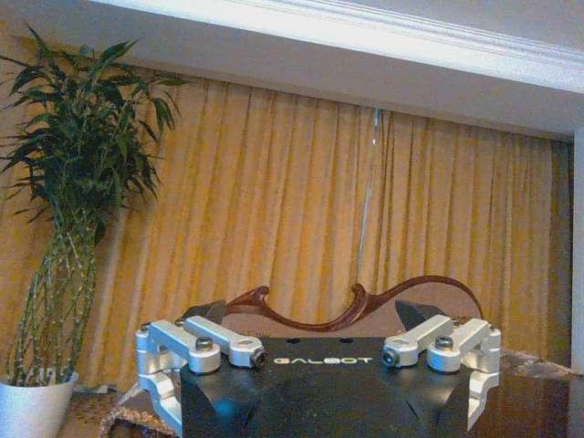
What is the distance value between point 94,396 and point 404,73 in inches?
113.52

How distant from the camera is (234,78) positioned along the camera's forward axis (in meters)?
2.613

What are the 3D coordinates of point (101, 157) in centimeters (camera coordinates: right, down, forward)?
(-98.4, -34.0, 183.1)

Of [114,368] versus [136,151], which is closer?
[136,151]

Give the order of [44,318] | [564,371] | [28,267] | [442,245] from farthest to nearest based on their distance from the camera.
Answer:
[442,245], [28,267], [44,318], [564,371]

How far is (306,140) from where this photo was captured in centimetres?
274.0

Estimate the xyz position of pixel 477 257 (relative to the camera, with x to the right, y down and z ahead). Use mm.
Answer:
(1456, 271, 2821)

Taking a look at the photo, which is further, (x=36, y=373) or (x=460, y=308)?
(x=460, y=308)

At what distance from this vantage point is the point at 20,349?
1.712 m

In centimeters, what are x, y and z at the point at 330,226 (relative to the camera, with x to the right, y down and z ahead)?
(27.9, 2.4, 268.5)

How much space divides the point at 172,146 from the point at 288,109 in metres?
0.920

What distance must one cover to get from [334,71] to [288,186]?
854mm

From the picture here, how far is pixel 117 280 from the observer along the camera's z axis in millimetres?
2456

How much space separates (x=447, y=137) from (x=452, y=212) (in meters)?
0.618

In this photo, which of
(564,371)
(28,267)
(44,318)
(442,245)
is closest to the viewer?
(564,371)

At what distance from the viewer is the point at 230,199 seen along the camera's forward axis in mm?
2621

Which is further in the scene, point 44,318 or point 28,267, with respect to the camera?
point 28,267

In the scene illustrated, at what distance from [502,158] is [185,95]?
2.586m

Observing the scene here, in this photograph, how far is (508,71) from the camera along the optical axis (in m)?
2.096

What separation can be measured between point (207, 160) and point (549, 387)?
2.331 metres

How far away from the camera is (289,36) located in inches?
77.61

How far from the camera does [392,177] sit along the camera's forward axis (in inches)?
110.79

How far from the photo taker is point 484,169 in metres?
2.919
